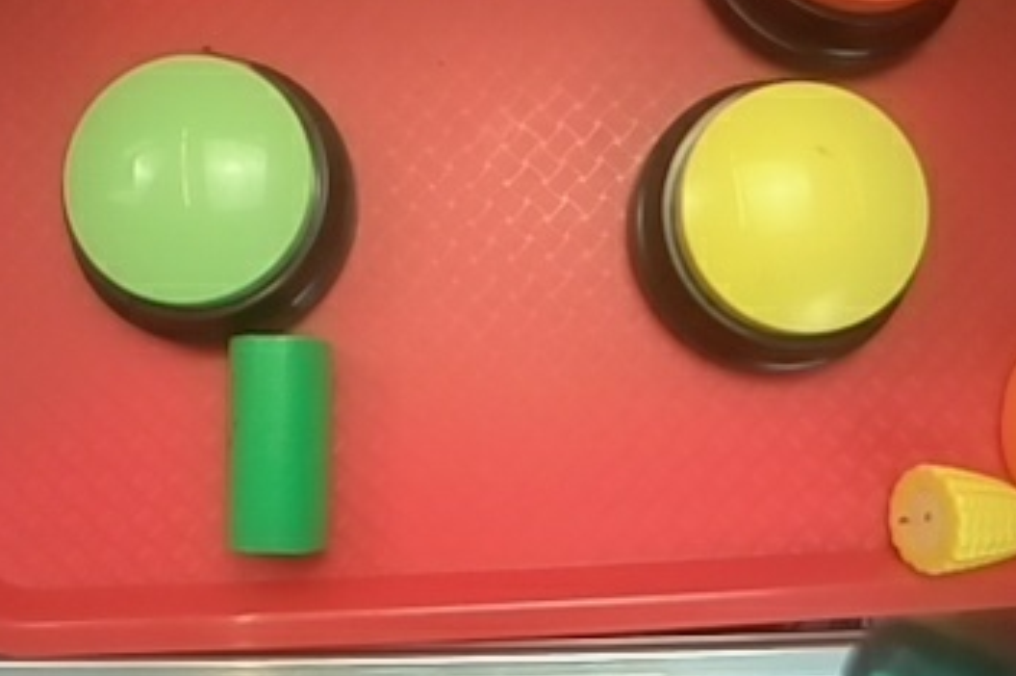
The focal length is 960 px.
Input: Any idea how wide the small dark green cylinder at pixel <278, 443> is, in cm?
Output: 2.8
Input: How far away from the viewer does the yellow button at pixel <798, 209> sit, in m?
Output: 0.266
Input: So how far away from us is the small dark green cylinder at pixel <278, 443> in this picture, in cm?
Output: 26.8
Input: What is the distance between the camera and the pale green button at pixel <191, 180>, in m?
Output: 0.264
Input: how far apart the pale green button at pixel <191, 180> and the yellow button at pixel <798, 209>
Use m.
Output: 0.170
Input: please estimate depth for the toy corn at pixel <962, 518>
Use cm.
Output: 27.9
